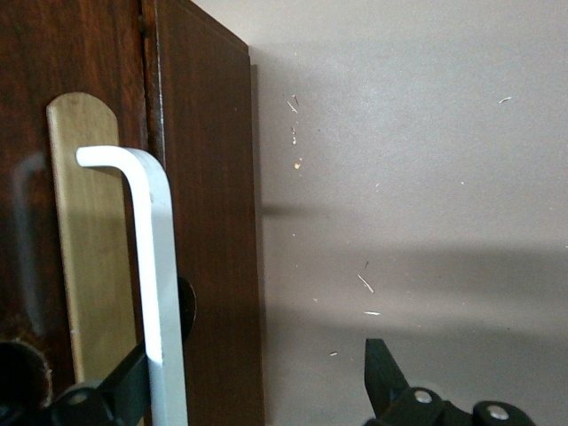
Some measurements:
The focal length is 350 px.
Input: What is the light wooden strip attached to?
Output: the dark brown wooden door
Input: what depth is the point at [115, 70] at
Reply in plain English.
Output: It's roughly 0.146 metres from the lens.
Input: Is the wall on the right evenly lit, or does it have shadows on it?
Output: It has soft, dark bands of shadow across it.
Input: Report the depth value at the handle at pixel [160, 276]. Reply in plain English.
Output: It's about 0.126 metres away.
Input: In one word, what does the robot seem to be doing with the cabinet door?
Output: Opening
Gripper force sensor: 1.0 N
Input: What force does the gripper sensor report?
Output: 1.0 N
